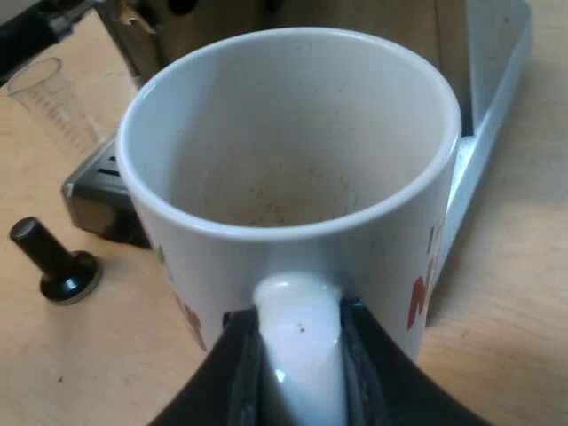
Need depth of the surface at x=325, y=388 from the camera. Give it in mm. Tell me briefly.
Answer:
The distance between the lens and the surface at x=325, y=388 is 95 mm.
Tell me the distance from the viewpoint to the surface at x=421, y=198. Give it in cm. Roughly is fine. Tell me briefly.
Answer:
The camera is separated from the surface at x=421, y=198 by 13 cm.
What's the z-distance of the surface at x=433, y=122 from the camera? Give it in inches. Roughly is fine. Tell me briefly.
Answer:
The surface at x=433, y=122 appears at a camera distance of 6 in.
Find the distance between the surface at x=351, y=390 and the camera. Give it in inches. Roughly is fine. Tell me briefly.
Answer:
From the viewpoint of this photo, the surface at x=351, y=390 is 4 in away.
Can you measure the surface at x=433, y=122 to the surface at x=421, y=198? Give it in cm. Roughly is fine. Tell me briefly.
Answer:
Measured point to point, the surface at x=433, y=122 and the surface at x=421, y=198 are 3 cm apart.
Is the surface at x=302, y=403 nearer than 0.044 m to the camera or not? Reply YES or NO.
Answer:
NO
